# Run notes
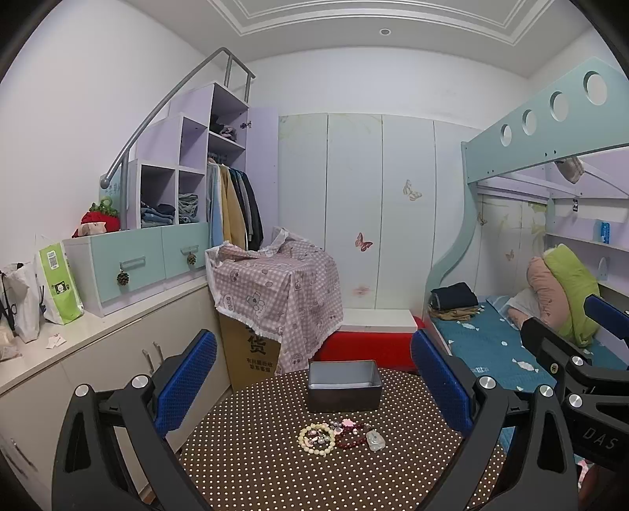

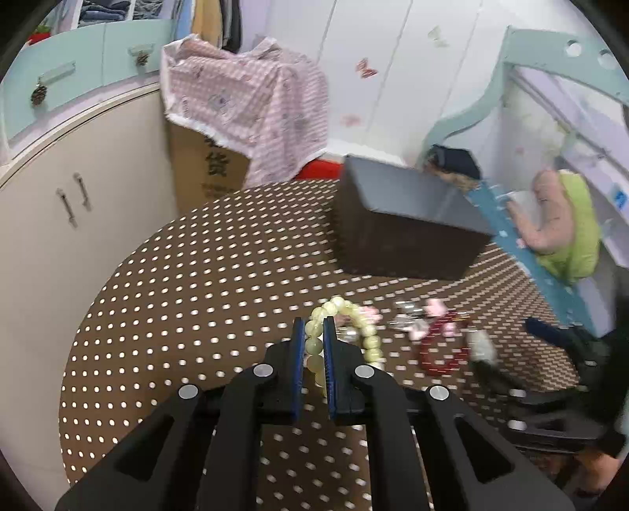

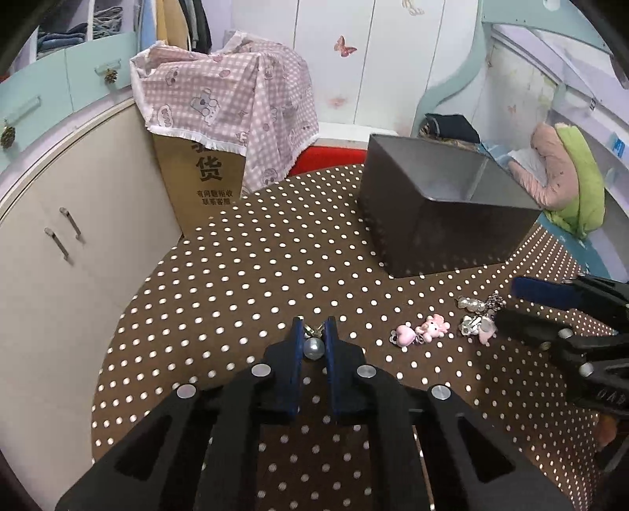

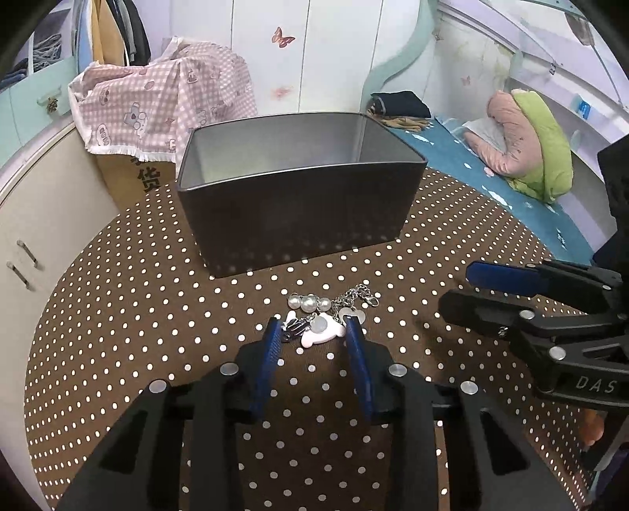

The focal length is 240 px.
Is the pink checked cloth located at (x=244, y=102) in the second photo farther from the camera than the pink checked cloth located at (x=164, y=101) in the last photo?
Yes.

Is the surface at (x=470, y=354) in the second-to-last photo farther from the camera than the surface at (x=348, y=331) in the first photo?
No.

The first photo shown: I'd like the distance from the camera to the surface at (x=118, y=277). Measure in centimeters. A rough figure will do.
Approx. 68 centimetres.

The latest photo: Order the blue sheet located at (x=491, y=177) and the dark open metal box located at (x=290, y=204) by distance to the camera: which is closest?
The dark open metal box.

